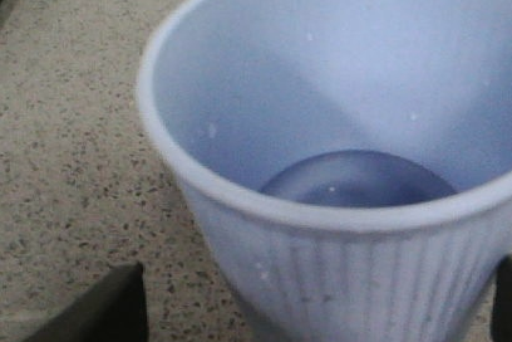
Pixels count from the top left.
In the wrist camera frame, the gripper points at the pale blue ribbed paper cup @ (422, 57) by going up.
The forward offset of the pale blue ribbed paper cup from the gripper's fingertips along the tool axis is 0.04 meters.
The lateral offset of the pale blue ribbed paper cup from the gripper fingertips is 0.02 meters to the right.
